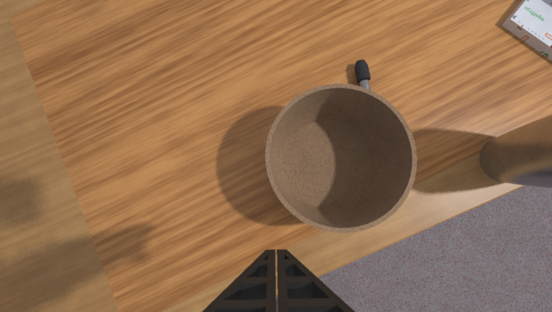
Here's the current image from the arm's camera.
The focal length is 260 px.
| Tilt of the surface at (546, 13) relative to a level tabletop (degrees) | 0° |
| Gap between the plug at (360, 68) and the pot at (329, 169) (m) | 0.030 m |
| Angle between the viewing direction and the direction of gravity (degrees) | 8° |
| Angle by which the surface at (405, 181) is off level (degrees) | 89° |
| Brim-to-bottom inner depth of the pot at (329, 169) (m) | 0.063 m |
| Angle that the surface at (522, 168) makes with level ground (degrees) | 85° |
